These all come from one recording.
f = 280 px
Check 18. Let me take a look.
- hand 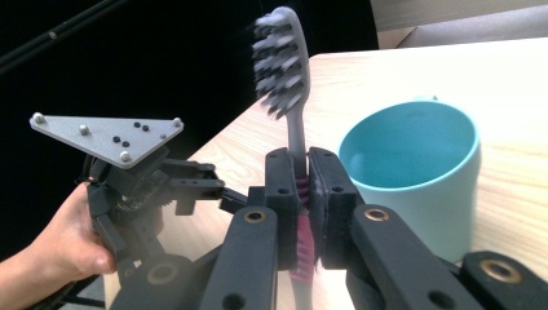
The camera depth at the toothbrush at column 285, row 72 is 86mm.
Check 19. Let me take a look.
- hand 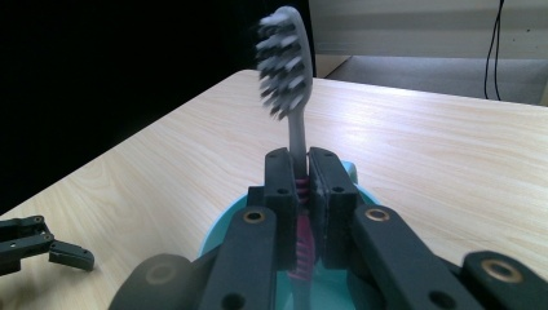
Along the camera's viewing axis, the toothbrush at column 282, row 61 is 85mm out.
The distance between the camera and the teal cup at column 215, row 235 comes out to 136mm.
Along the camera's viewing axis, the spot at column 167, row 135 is 469mm out.
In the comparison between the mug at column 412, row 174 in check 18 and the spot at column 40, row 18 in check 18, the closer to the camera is the mug at column 412, row 174 in check 18.
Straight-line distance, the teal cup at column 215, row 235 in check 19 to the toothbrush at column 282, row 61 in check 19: 91mm.
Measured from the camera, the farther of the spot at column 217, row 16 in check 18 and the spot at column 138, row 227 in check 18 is the spot at column 217, row 16 in check 18.
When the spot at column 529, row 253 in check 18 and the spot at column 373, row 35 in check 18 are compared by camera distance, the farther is the spot at column 373, row 35 in check 18.
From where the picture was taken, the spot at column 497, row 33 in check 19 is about 1052mm away.
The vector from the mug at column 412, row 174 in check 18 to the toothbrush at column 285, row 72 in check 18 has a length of 197mm.
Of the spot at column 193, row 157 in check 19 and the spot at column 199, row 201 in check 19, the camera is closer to the spot at column 199, row 201 in check 19.
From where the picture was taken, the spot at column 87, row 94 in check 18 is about 1036mm away.
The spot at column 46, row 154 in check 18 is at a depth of 1035mm.
